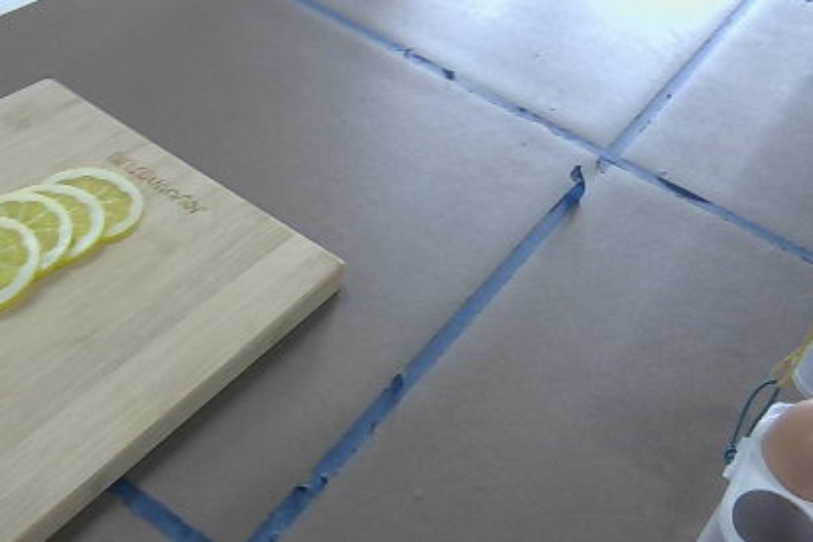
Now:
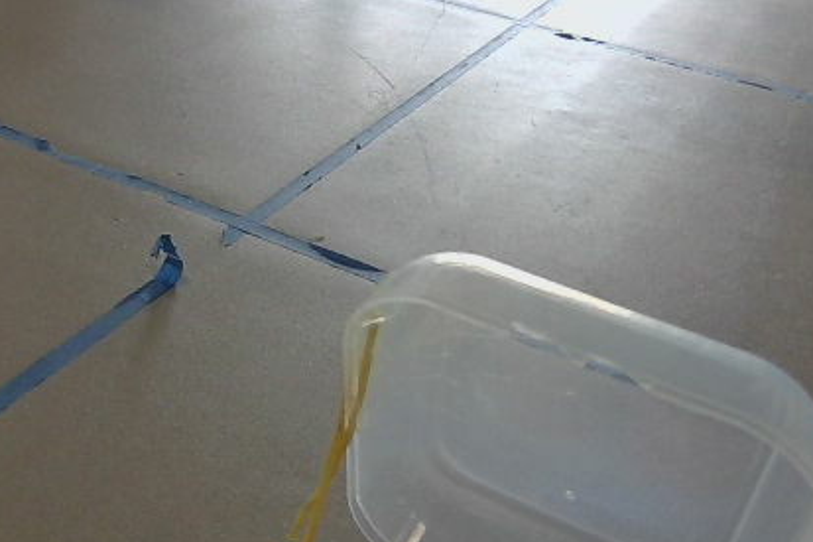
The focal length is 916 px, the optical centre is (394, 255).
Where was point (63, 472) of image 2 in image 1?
[562, 319]
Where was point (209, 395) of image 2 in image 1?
[628, 280]
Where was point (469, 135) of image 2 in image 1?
[746, 91]
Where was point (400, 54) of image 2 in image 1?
[677, 6]
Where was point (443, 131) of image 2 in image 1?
[726, 86]
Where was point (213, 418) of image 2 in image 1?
[636, 296]
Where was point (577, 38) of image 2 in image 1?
out of view
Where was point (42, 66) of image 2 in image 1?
out of view
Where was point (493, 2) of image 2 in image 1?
out of view
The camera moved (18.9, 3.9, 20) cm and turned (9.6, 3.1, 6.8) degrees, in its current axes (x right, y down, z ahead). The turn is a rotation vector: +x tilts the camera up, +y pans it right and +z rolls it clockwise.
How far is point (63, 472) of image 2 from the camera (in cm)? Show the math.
In image 1: (562, 319)
Lens distortion: small
With the camera's turn undone = (562, 319) rotated by (-9.6, -3.1, -6.8) degrees = (530, 457)
Disparity in x = 530 - 63 = 467 px
Pixels from centre = 530 - 394 = 136 px
Depth = (focal length * move right - pixels from centre * move ahead) / disparity = (916 * 18.9 - 136 * 20) / 467 = (17312.4 - 2720) / 467 = 14592.4 / 467 = 31.2 cm
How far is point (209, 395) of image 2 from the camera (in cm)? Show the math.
In image 1: (628, 280)
Lens distortion: small
With the camera's turn undone = (628, 280) rotated by (-9.6, -3.1, -6.8) degrees = (590, 409)
Disparity in x = 590 - 209 = 381 px
Pixels from centre = 590 - 394 = 196 px
Depth = (focal length * move right - pixels from centre * move ahead) / disparity = (916 * 18.9 - 196 * 20) / 381 = (17312.4 - 3920) / 381 = 13392.4 / 381 = 35.2 cm
